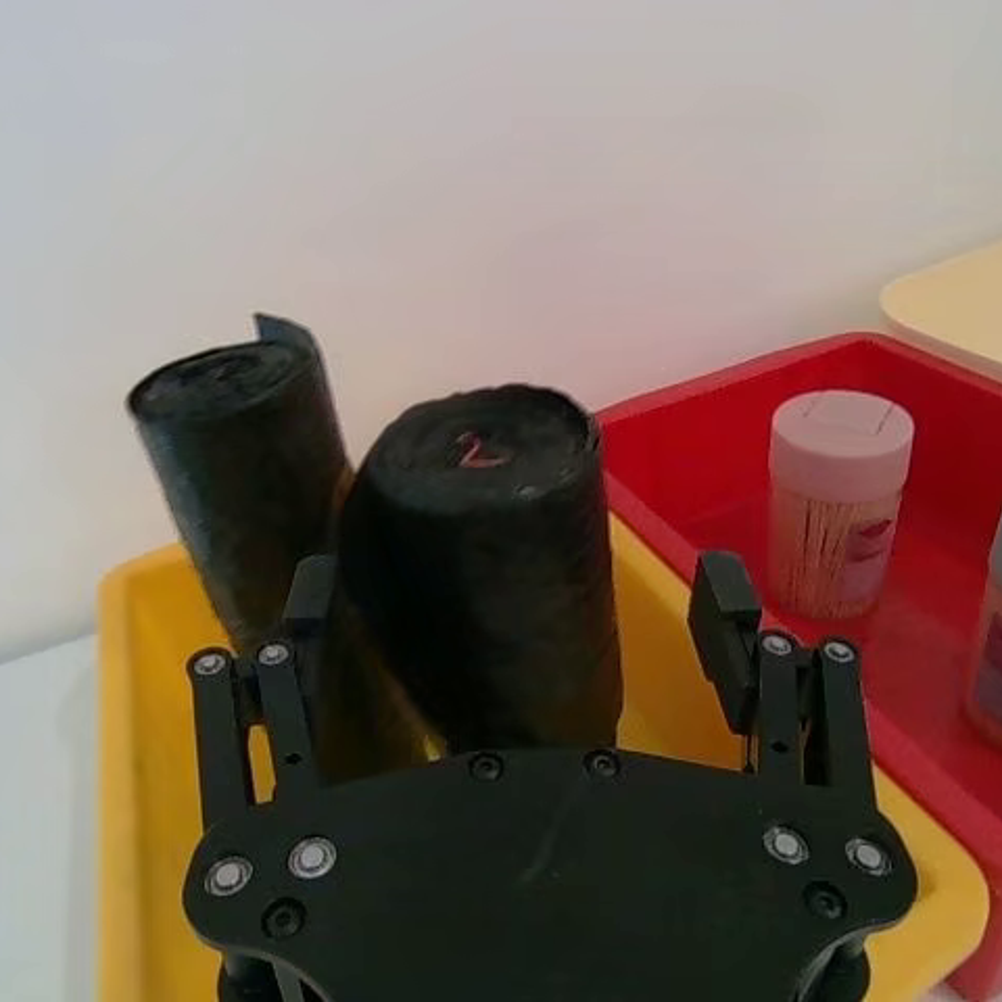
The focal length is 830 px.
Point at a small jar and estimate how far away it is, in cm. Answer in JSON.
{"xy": [838, 460], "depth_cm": 29.4}
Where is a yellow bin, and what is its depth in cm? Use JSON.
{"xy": [157, 616], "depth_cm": 29.7}
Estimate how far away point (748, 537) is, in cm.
38.4
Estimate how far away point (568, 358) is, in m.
0.41
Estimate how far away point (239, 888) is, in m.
0.10
